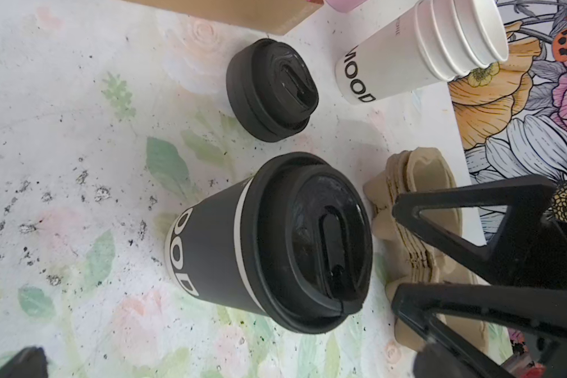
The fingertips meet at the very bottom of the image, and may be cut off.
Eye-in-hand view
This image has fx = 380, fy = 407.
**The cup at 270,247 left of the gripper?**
Nope.

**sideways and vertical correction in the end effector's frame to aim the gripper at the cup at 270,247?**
Right by 1.7 centimeters, down by 2.7 centimeters.

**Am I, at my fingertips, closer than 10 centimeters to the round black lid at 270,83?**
Nope.

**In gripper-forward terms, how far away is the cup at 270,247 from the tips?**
Approx. 7.7 centimeters.

